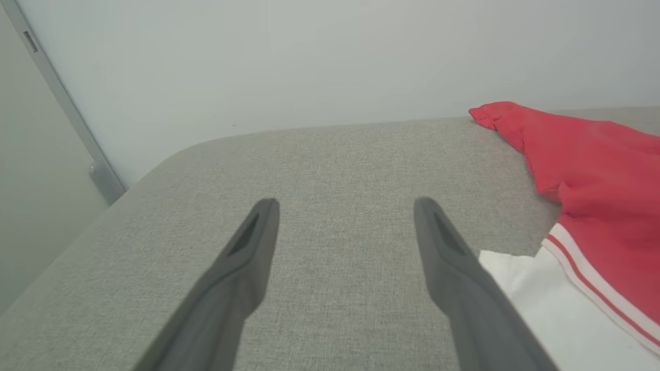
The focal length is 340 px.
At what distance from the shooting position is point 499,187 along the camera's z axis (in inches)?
10.73

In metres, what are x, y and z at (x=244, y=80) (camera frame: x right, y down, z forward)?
(-0.159, -0.195, 0.641)

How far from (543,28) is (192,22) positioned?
1.892 feet

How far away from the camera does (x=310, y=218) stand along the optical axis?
286mm

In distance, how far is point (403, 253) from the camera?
235 millimetres

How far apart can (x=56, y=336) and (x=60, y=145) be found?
0.613 m

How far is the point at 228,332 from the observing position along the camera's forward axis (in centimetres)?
7.2

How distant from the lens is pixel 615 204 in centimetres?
18.6

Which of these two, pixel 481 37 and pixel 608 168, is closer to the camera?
pixel 608 168

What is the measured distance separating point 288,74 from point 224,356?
599mm

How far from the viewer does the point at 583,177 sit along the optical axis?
20.7 cm

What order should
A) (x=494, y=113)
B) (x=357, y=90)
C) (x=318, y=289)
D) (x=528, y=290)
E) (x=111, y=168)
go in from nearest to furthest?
(x=528, y=290), (x=318, y=289), (x=494, y=113), (x=357, y=90), (x=111, y=168)

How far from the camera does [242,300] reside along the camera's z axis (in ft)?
0.261

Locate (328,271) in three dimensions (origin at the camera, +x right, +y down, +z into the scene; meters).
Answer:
(-0.001, 0.059, 0.237)

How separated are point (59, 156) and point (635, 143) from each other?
2.999 ft

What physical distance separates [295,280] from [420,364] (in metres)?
0.099

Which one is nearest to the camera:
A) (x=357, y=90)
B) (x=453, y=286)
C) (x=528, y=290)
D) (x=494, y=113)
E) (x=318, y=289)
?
(x=453, y=286)

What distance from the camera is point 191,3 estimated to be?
57.4 centimetres

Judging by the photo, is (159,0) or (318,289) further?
(159,0)

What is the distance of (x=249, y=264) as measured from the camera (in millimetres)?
81

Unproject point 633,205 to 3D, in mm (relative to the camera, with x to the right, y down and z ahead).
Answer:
(178, 12, 182)

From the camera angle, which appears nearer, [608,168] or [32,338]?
[608,168]

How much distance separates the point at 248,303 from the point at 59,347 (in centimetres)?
24.2
